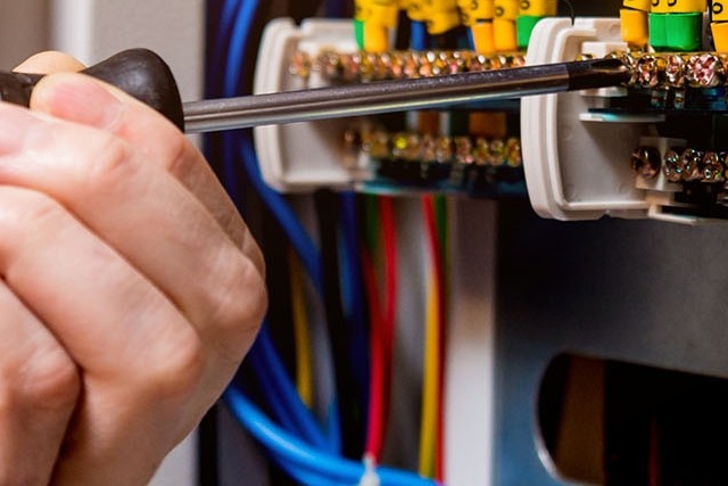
the white plastic terminal housing at (575, 139) real-world length (cm): 4.5
the white plastic terminal housing at (575, 139) physical width (cm): 2.7
distance from the electrical wire at (382, 322) to the screwdriver at (195, 114) (cm): 17.9
farther from viewpoint the white plastic terminal housing at (575, 139) vs the yellow wire at (302, 344): yellow wire
dist the blue wire at (354, 298) to the white plastic terminal housing at (575, 139) (cm): 12.7
farther one between the screwdriver and the electrical wire at (382, 322): electrical wire
the blue wire at (354, 298) camera distance (cm): 65.4
